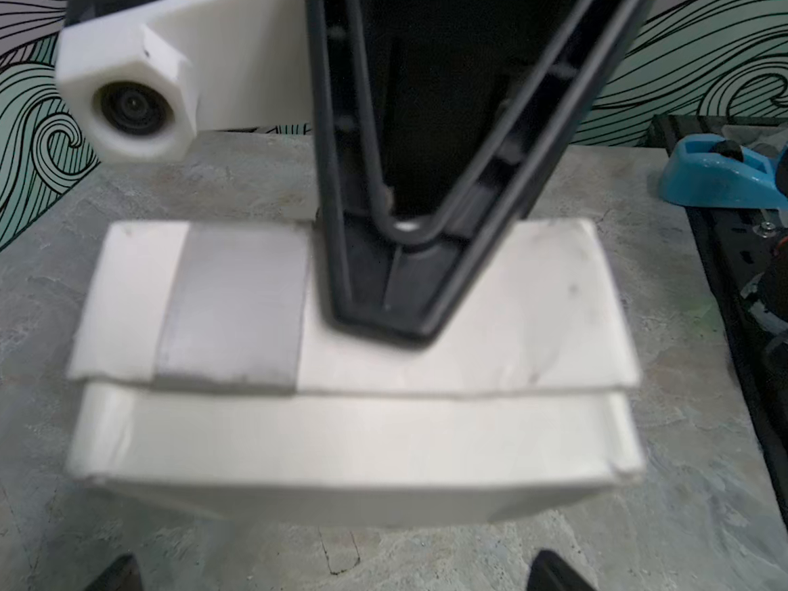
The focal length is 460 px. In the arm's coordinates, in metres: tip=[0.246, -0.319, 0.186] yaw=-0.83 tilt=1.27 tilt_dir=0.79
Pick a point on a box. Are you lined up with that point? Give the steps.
Box: pixel (355, 449)
Where the gripper would land if it went straight down: (335, 564)
Error right in the picture ≈ 0.010 m
Error up in the picture ≈ -0.001 m
Picture right, in the arm's axes = (cos(yaw), sin(yaw)) = (cos(-0.83), sin(-0.83)) = (0.675, -0.738)
Picture up, in the arm's axes = (-sin(yaw), cos(yaw)) = (0.738, 0.675)
Move = error right × picture right + error up × picture up = 0.010 × (0.675, -0.738) + (-0.001) × (0.738, 0.675) = (0.006, -0.008) m
Goal = tip + move = (0.246, -0.319) + (0.006, -0.008) = (0.252, -0.327) m
Length of the move = √(0.006² + (-0.008)²) = 0.010 m
Lined up (within 0.02 m)? 0.010 < 0.02, so yes
